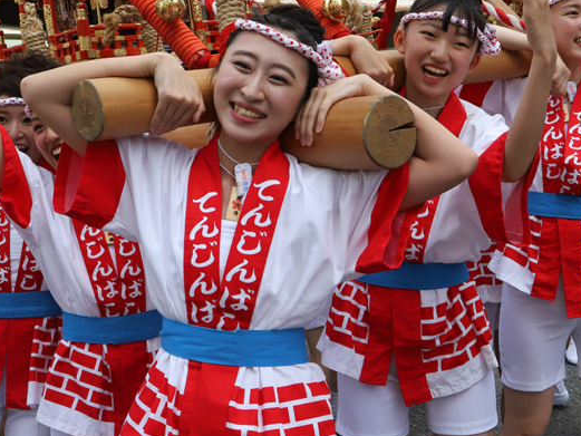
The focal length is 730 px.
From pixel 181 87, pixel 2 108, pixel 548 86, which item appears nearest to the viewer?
pixel 181 87

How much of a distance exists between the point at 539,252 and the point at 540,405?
1.74 ft

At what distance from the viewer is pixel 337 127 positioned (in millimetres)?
1578

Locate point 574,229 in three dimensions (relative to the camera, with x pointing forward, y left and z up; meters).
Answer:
(2.48, -0.98, -0.04)

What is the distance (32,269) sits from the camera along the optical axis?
2.40 metres

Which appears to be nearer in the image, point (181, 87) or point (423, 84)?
point (181, 87)

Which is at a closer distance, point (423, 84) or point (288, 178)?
point (288, 178)

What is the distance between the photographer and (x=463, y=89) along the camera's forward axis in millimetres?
2607

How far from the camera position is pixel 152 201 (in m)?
1.70

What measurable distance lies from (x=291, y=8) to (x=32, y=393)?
1439 mm

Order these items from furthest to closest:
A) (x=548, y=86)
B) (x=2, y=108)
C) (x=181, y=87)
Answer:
(x=2, y=108)
(x=548, y=86)
(x=181, y=87)

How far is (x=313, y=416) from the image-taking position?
64.0 inches

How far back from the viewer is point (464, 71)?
217 cm

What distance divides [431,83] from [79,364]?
1322 mm

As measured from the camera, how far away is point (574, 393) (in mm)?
4335

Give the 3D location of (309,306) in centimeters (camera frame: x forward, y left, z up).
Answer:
(162, -4, -20)

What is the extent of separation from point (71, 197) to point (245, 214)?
0.41m

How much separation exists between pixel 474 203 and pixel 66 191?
108 centimetres

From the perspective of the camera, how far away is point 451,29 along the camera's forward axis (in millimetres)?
2104

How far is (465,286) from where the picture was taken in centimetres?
229

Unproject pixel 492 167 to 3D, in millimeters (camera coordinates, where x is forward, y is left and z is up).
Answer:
(1981, -553, 138)

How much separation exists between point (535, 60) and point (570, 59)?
0.76m
